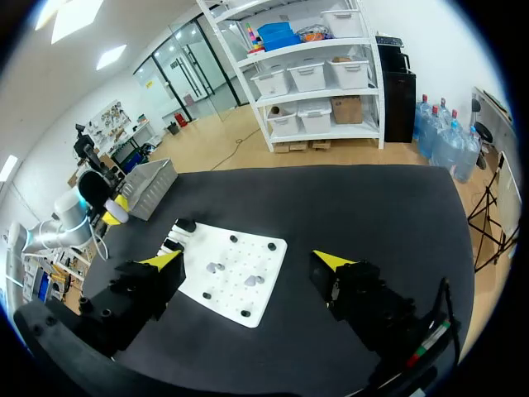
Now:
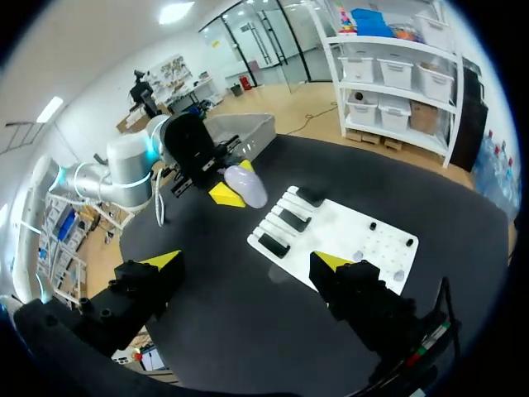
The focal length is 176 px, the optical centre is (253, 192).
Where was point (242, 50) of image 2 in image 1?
[174, 87]
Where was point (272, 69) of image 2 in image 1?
[204, 100]
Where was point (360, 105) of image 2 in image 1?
[280, 118]
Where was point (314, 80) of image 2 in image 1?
[243, 103]
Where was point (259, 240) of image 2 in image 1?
hidden
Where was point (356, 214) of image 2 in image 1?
[223, 231]
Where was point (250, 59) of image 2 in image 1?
[183, 95]
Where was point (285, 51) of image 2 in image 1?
[211, 82]
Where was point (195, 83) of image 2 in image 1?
[134, 128]
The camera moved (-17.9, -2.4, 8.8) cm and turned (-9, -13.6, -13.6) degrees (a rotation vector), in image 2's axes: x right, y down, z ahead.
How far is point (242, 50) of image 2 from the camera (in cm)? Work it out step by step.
Match in image 1: (174, 87)
Lens distortion: too large to triangulate
Depth by eye ~ 316.2 cm
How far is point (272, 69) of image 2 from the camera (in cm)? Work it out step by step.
Match in image 1: (204, 100)
Lens distortion: too large to triangulate
Depth by eye ~ 325.2 cm
